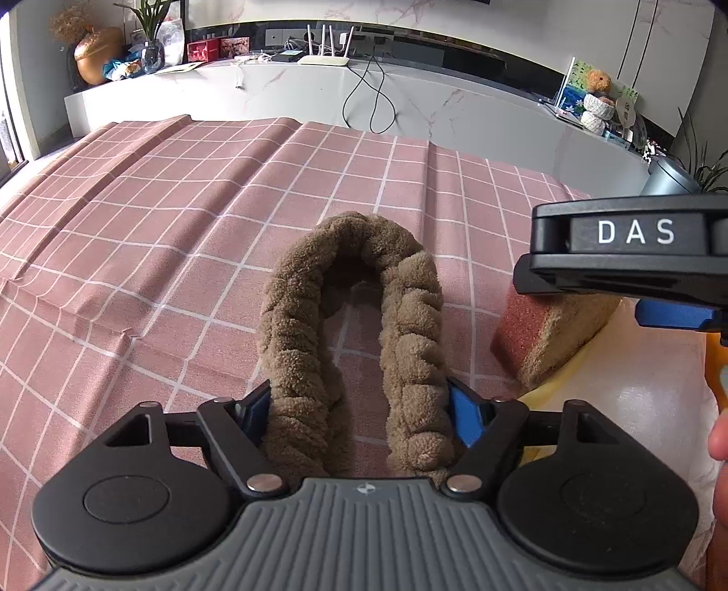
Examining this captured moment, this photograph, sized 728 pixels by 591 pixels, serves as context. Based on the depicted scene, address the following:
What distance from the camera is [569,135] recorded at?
3.506ft

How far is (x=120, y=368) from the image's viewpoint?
153mm

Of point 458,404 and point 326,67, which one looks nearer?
point 458,404

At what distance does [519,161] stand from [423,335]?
1380 mm

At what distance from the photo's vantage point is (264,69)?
107.5 centimetres

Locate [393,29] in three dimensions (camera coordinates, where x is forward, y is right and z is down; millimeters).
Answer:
(1094, 116, -1170)

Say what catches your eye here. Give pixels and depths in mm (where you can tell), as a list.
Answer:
- brown fuzzy headband [351,318]: 194 mm
- pale yellow cloth [636,363]
- pink checked cloth [159,218]: 238 mm
- pink-and-tan sponge [546,332]: 143 mm

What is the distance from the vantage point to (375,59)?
3.844 feet

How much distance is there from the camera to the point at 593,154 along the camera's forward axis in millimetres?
1093

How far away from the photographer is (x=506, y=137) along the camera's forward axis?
115.3 cm

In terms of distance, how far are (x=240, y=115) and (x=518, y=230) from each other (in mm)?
1399

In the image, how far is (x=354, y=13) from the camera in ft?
3.453

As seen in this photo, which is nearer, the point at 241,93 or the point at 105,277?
the point at 105,277

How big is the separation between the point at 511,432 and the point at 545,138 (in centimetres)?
142.0

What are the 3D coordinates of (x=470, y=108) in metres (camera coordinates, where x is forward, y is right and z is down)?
(1.097, 0.397, -0.744)

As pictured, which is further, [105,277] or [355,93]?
[355,93]

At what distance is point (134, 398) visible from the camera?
0.146 meters

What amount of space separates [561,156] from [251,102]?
131.5 cm
